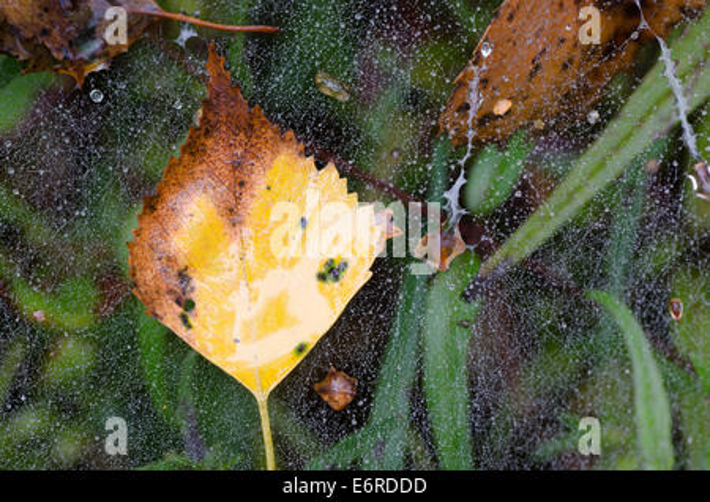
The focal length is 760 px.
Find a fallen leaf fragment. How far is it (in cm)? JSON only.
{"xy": [336, 389], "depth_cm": 10.6}
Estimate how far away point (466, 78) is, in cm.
10.3
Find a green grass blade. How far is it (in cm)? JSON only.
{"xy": [450, 362], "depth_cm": 10.5}
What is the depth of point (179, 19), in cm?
10.4
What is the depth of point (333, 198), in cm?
10.0
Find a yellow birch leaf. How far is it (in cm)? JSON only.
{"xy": [251, 243], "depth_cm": 9.6}
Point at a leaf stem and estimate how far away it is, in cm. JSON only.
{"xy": [267, 431], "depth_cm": 10.5}
